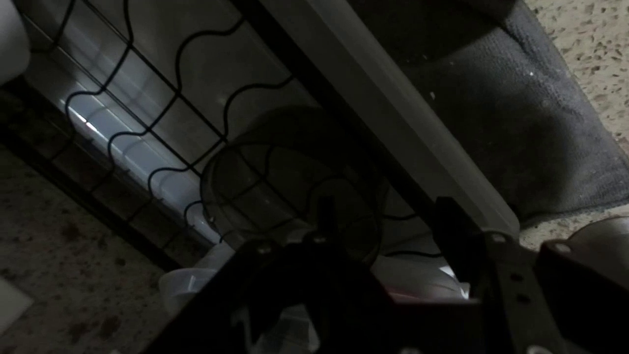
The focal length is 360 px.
Between the dark bowl near <290, 173> and pixel <169, 201>, the nearer to the camera turns out to be the dark bowl near <290, 173>.
From where the picture was taken, pixel <348, 29> is about 17.7 cm away.
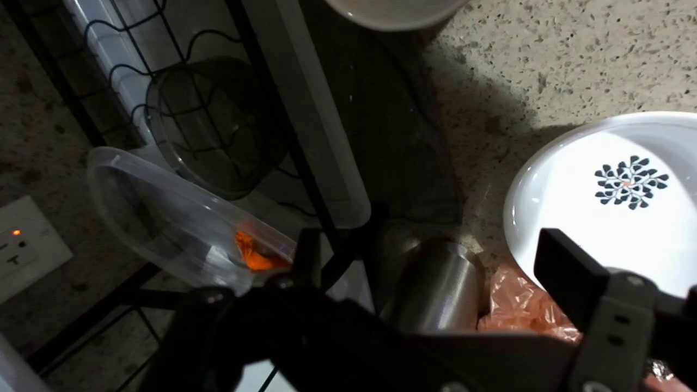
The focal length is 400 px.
Between pixel <527, 163> and the steel tumbler near <444, 292>, the nearer to the camera turns out to be pixel <527, 163>.
From where the picture was taken, pixel <652, 28> is about 23.3 cm away.
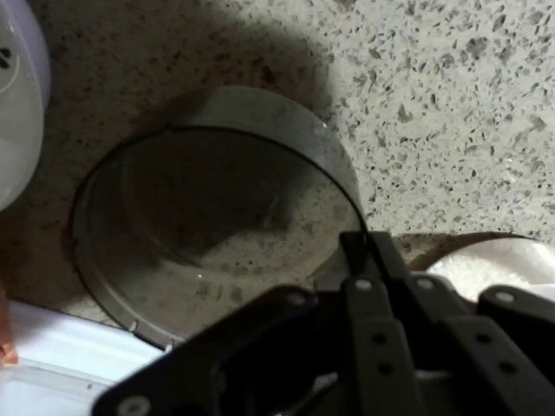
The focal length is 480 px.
Between pixel <406, 383> and pixel <491, 259>, the nearer to the camera turns out to be pixel <406, 383>.
From where the picture was taken, pixel <158, 88> is about 25.3 cm away.
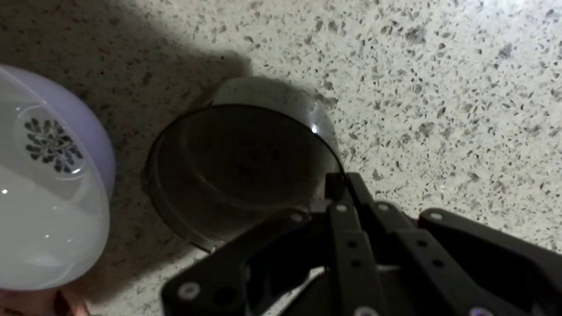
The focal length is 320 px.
Between the counter near <448, 109> and pixel <28, 219>, the nearer to the camera turns out to be the counter near <448, 109>.
From where the picture was taken, pixel <99, 162> is about 16.8 cm away.
